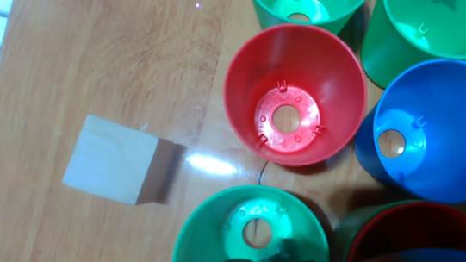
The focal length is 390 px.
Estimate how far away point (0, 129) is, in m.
0.299
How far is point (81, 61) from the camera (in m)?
0.302
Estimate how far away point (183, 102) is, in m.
0.301
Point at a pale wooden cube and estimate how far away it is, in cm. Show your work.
Position in the image: (121, 158)
Endpoints: (109, 198), (132, 129)
Span in pixels = √((132 − 109)² + (198 − 129)²) = 73 px
Physical span ≈ 4.5 cm
Depth = focal length × physical span / span in pixels = 390 × 4.5 / 73 = 24.0 cm
